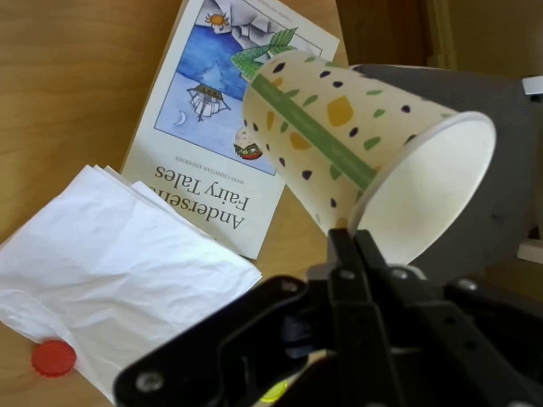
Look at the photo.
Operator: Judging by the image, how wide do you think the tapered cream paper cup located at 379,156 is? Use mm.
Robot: approx. 69mm
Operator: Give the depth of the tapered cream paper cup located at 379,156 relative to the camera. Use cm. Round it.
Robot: approx. 15cm
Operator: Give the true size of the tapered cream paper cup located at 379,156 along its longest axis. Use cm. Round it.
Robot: approx. 12cm
